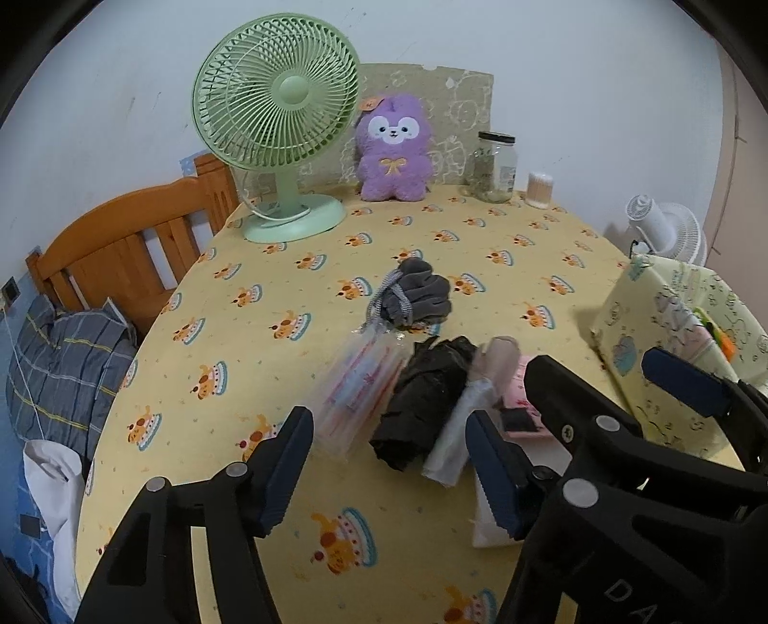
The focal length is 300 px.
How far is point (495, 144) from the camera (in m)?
0.433
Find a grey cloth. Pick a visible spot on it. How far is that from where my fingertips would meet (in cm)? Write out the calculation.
Where the fingertips would meet: at (386, 412), depth ≈ 13.1 cm
Grey cloth: at (412, 295), depth ≈ 23.1 cm
Forward = object depth - fingertip depth = 23.1 - 13.1 = 10.0 cm
Right of the fingertips ≈ 2.0 cm
Down from the fingertips ≈ -6.6 cm
Straight-line distance = sqrt(forward^2 + right^2 + down^2) = sqrt(10.0^2 + 2.0^2 + (-6.6)^2) = 12.1 cm
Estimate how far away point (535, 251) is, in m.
0.362
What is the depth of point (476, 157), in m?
0.467
